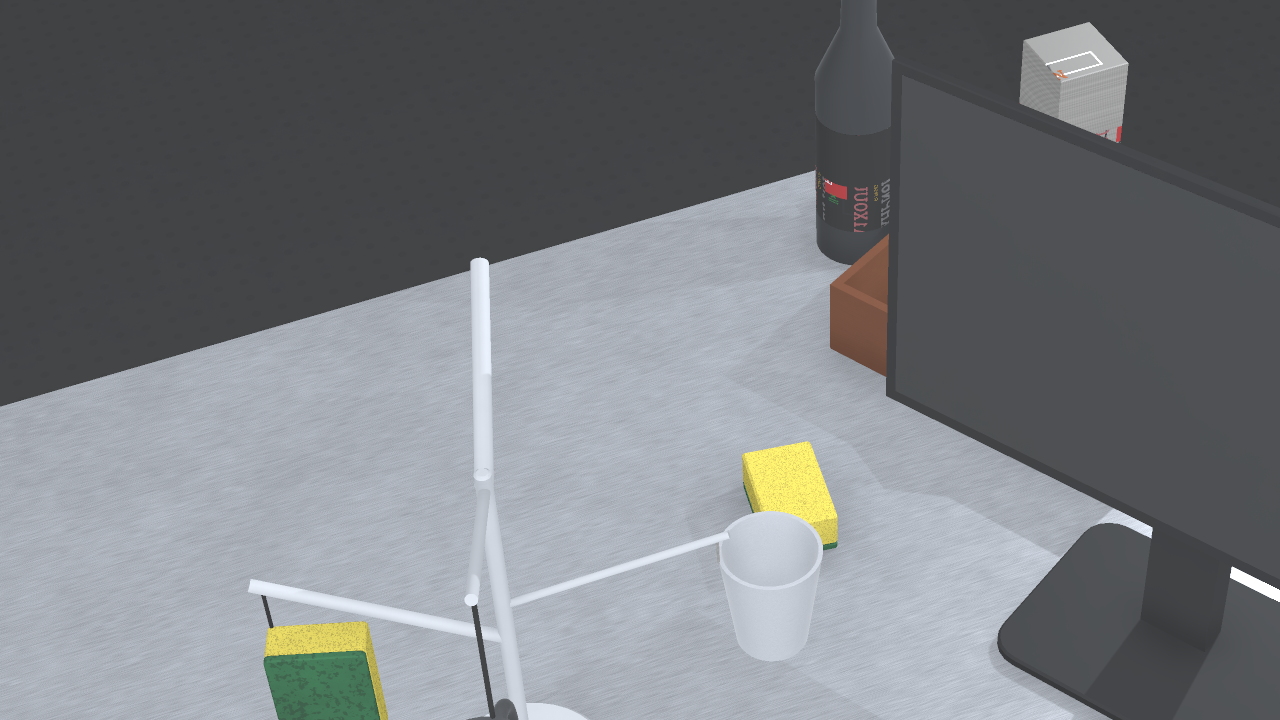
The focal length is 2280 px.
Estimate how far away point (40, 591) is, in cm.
185.5
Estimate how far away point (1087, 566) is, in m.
1.794
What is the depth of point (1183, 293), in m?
1.511
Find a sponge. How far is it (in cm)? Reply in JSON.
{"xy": [791, 487], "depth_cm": 183.6}
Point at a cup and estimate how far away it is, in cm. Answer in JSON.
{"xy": [771, 563], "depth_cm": 158.6}
